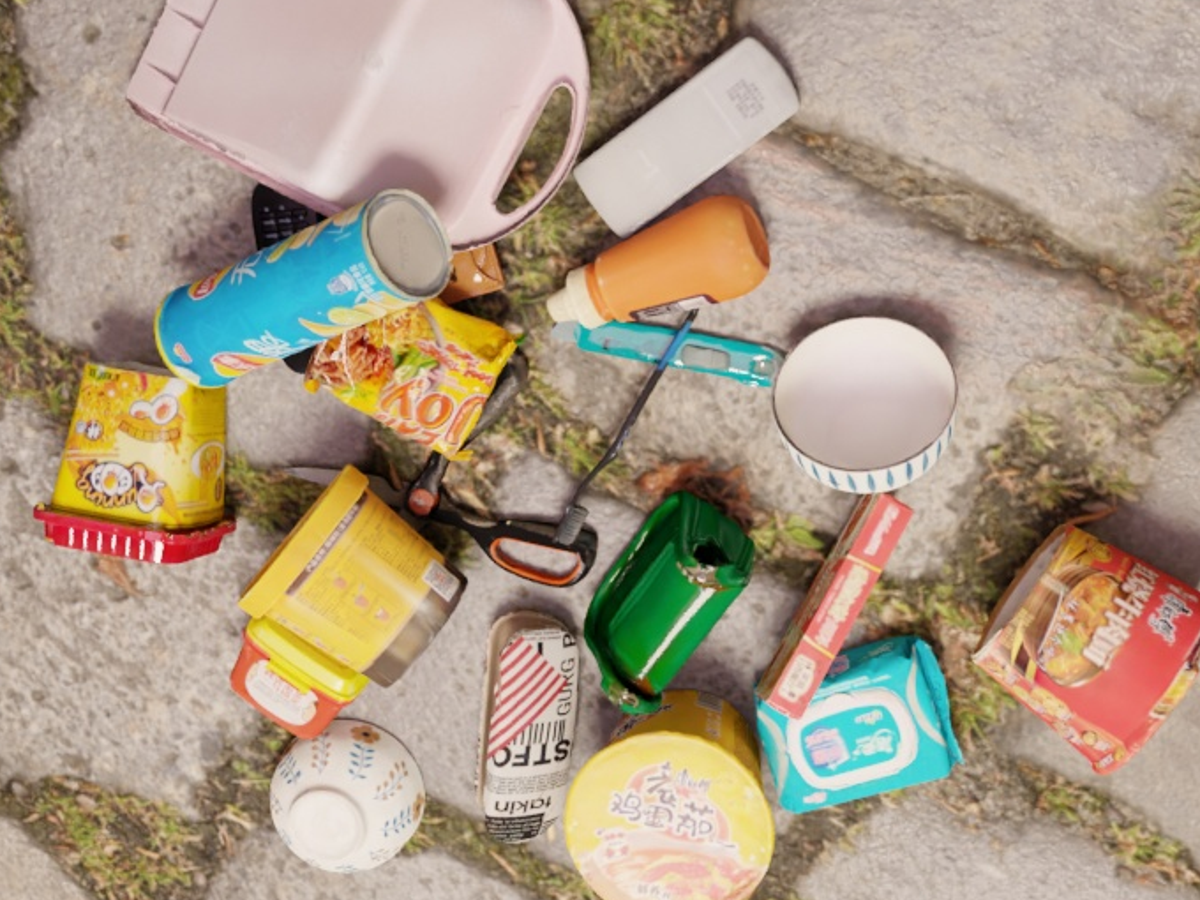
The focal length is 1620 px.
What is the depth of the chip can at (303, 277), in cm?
101.3
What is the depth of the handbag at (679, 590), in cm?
106.6
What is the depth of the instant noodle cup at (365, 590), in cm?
108.4
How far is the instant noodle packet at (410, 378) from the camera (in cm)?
106.7
